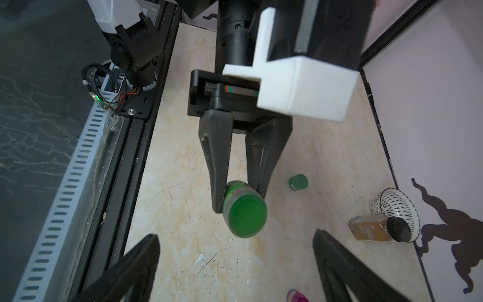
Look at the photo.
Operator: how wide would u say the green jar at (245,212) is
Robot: Roughly 35 millimeters.
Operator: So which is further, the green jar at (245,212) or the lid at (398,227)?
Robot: Farther: the lid
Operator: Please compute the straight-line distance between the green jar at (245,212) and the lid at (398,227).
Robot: approx 399 millimeters
